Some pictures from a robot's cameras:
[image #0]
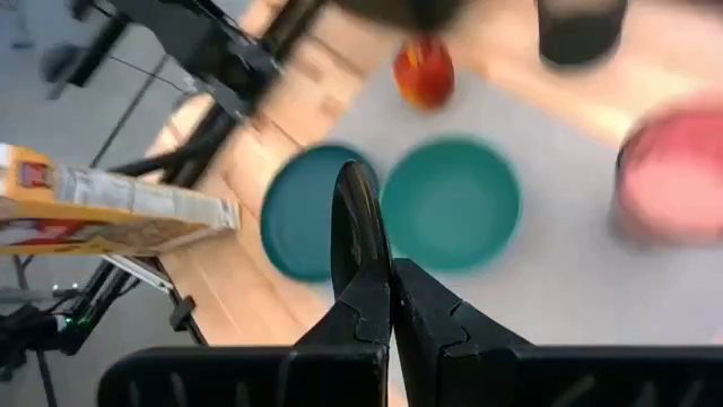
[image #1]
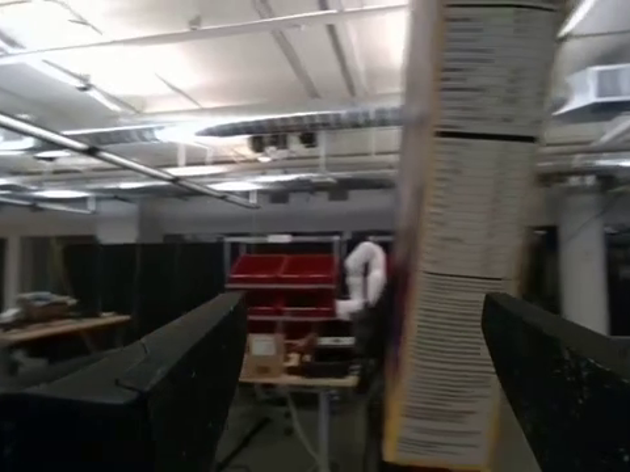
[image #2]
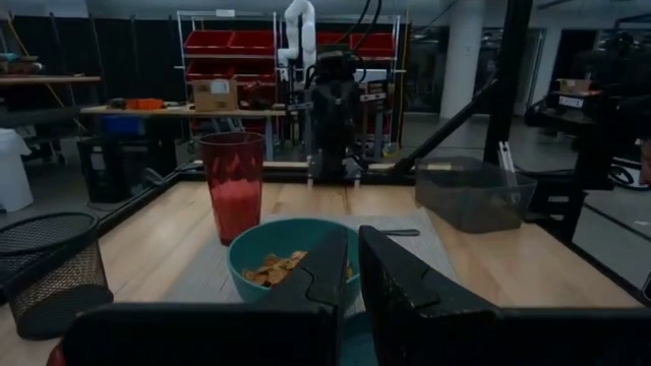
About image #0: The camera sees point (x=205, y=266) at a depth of 61.4 centimeters.
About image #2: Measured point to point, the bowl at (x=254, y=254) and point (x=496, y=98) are 61.3 centimeters apart.
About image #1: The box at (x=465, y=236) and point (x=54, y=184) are 614.6 centimeters apart.
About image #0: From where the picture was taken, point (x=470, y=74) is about 47.9 centimeters away.
